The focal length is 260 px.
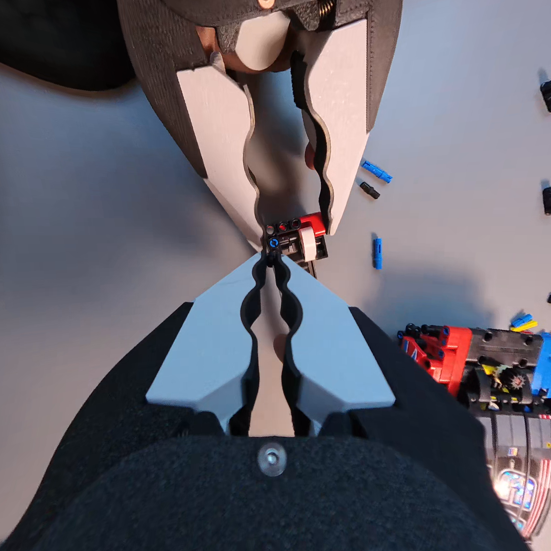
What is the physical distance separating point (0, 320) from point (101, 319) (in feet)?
0.206

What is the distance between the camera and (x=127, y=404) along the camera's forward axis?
62 mm

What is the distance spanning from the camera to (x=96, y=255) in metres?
0.174

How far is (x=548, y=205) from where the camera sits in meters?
0.211

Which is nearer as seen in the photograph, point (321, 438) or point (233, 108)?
point (321, 438)

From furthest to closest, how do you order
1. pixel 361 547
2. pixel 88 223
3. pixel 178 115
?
pixel 88 223 > pixel 178 115 > pixel 361 547

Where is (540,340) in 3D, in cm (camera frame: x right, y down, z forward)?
(18.1, 4.5, 17.6)

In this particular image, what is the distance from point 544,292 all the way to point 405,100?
204 mm

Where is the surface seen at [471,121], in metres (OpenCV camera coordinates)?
(0.148, -0.116, 0.197)

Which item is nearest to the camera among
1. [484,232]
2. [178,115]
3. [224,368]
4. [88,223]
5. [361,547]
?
[361,547]

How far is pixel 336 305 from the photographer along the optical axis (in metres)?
0.095

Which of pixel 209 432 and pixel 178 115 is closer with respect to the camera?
pixel 209 432

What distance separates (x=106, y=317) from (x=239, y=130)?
156 millimetres

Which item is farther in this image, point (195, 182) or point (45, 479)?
point (195, 182)

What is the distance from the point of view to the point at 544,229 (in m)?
0.218

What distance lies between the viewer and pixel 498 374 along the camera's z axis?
17.1cm

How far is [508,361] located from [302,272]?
0.169 metres

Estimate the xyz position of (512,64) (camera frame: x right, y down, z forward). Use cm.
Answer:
(17.6, -15.7, 19.5)

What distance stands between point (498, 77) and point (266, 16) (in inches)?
7.78

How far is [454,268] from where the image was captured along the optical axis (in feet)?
0.697

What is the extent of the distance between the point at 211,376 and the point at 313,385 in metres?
0.027

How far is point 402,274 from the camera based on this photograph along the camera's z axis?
0.207 m

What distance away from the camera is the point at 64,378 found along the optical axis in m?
0.182
